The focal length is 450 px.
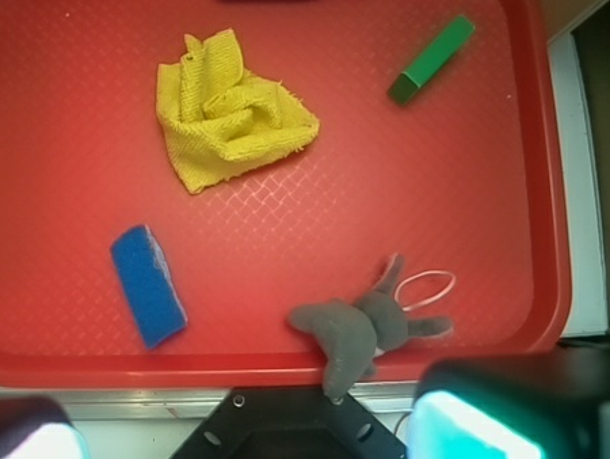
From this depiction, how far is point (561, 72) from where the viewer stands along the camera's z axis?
346 millimetres

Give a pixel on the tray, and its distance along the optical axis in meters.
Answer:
(45, 139), 0.283 meters

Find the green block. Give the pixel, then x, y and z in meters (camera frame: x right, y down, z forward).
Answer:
(433, 59), at (0.082, -0.109, 0.300)

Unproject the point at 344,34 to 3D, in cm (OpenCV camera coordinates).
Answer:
(2.8, -13.4, 32.0)

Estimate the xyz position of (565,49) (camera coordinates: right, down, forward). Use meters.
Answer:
(0.196, -0.135, 0.349)

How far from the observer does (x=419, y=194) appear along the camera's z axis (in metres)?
0.310

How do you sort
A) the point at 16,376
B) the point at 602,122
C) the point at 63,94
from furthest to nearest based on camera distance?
the point at 602,122 > the point at 63,94 > the point at 16,376

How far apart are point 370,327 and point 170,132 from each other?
0.168 metres

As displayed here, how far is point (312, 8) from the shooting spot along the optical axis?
0.320 metres

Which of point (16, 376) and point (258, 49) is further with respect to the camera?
point (258, 49)

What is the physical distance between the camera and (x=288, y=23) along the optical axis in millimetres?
316

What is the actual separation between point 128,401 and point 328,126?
223 millimetres

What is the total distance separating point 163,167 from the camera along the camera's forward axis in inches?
11.42

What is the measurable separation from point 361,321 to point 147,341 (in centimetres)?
13.1

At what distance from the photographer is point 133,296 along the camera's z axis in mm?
269

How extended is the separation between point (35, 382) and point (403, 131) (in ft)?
0.951

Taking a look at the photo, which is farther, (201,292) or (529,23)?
(529,23)

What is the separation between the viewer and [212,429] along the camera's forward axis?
0.257 meters

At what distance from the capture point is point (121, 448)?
26.4cm
